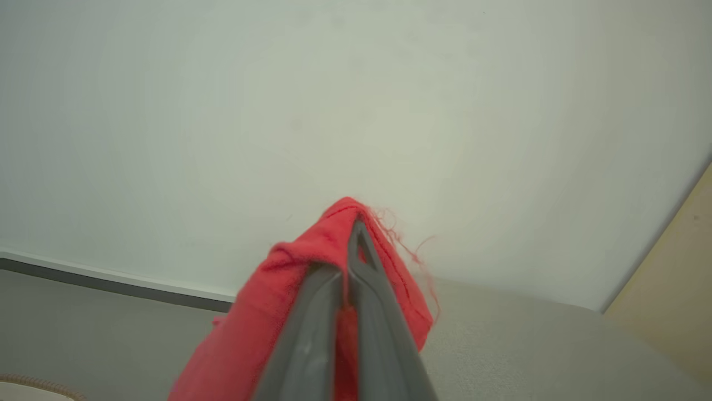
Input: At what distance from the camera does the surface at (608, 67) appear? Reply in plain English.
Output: 0.601 metres from the camera.
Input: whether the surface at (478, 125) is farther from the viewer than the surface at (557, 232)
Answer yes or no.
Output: No
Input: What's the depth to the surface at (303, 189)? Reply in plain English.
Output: I'd estimate 0.685 metres.
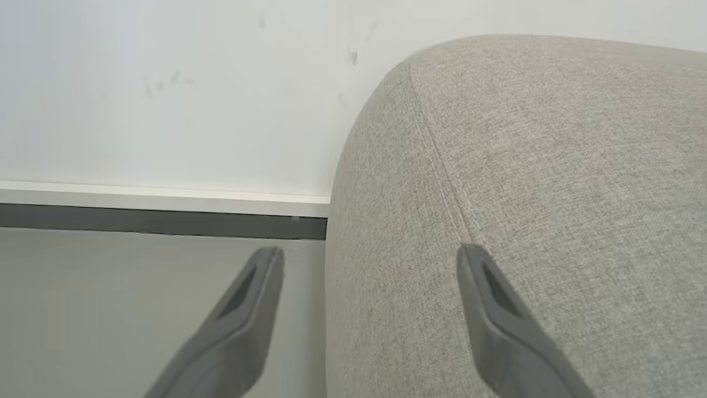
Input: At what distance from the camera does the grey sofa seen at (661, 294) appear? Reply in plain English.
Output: 0.111 metres from the camera.
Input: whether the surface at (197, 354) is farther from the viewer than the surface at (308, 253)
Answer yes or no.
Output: No
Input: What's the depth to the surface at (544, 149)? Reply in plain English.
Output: I'd estimate 0.171 metres.
